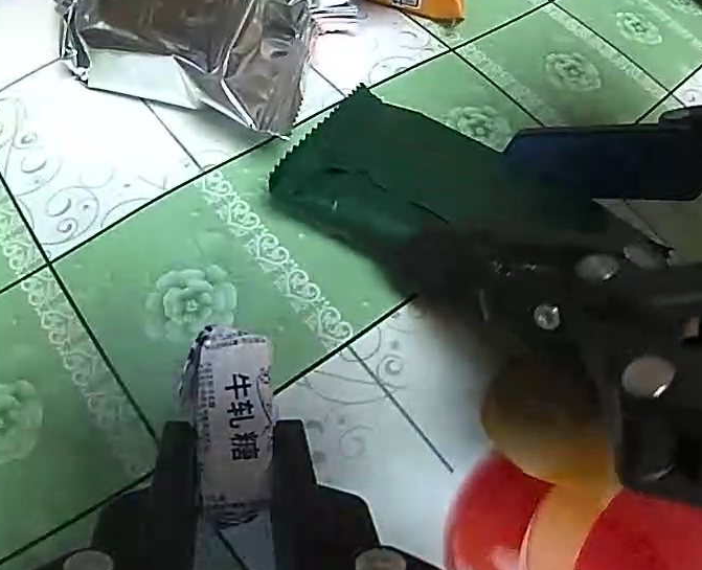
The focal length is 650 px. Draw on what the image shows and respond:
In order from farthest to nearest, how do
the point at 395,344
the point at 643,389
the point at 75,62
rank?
1. the point at 75,62
2. the point at 395,344
3. the point at 643,389

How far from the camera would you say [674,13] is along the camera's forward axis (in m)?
0.240

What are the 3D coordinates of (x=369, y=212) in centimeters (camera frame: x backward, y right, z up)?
(-15.2, 0.5, 1.7)

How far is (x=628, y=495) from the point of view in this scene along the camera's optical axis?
0.134 m

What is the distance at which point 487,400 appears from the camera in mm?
142

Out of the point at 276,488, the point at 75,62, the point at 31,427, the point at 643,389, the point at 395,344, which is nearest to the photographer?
the point at 643,389

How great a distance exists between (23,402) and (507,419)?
10.8cm

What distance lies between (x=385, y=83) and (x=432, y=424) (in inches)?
4.13

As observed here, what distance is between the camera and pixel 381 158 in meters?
0.163

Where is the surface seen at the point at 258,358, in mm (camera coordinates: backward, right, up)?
(-118, -17, -14)

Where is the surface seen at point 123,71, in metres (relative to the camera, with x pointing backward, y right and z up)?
(-0.163, -0.061, 0.060)

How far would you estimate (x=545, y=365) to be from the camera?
0.148 metres

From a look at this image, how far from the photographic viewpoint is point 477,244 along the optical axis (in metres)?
0.125

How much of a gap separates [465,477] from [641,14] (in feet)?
0.681

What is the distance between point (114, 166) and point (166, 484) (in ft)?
0.320

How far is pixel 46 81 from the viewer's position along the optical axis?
6.92 inches

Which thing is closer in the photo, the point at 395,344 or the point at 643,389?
the point at 643,389

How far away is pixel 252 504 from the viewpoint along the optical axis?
0.108m

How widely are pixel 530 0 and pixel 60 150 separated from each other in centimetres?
18.0

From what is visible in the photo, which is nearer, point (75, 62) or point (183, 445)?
point (183, 445)

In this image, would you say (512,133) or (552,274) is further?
(512,133)

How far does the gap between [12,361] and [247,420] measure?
62mm

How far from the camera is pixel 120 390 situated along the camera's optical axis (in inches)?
5.20
